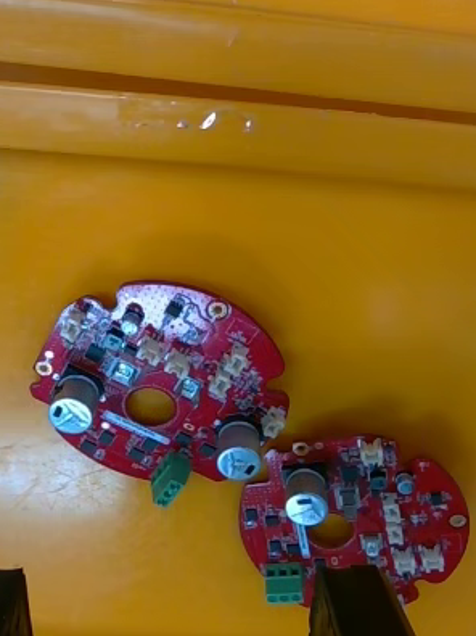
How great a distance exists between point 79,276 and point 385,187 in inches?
4.38

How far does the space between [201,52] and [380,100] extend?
0.042m

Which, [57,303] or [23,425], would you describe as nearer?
[57,303]

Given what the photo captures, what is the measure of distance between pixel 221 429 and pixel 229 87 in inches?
5.37

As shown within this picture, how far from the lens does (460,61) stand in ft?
0.474

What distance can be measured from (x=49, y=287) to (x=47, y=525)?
110 millimetres

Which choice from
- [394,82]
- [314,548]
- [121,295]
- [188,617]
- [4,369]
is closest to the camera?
[394,82]

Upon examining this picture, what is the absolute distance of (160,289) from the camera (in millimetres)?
215

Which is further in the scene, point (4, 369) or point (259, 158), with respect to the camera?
point (4, 369)

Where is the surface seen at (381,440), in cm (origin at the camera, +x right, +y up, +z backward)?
(5.4, -4.6, -24.7)

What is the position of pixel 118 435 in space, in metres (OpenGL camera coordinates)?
(-0.047, -0.046, -0.247)

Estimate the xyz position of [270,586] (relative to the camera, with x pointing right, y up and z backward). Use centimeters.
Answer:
(1.4, -11.4, -27.5)

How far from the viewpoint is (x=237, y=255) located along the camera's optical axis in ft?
0.740

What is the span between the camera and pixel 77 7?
0.435ft

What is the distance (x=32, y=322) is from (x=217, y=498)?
107 mm

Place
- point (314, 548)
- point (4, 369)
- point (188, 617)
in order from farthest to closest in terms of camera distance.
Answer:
point (188, 617), point (314, 548), point (4, 369)

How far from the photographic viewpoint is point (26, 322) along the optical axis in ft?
0.751

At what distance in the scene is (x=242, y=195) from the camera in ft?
0.712

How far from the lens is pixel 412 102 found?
147mm

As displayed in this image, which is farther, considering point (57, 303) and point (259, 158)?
point (57, 303)

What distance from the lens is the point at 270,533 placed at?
0.898 ft

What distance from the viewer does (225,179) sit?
214 millimetres

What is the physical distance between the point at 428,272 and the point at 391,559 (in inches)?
4.76
